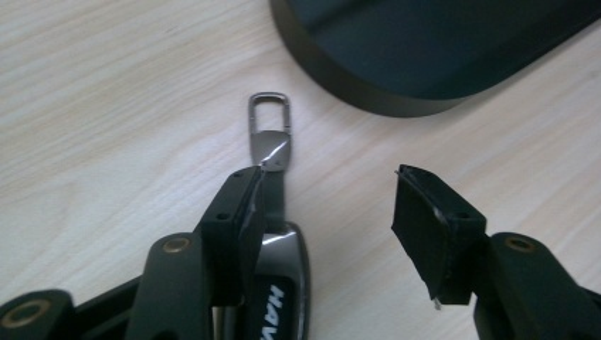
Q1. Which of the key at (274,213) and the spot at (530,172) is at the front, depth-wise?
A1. The key at (274,213).

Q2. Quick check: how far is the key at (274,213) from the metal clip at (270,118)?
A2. 5.3 cm.

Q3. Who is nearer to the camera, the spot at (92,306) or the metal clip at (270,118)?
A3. The spot at (92,306).

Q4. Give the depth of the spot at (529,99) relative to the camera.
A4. 19.0 cm.

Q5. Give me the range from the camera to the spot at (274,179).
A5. 14.9 cm.

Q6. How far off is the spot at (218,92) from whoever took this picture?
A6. 15.9 cm.

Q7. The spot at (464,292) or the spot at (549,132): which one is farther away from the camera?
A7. The spot at (549,132).

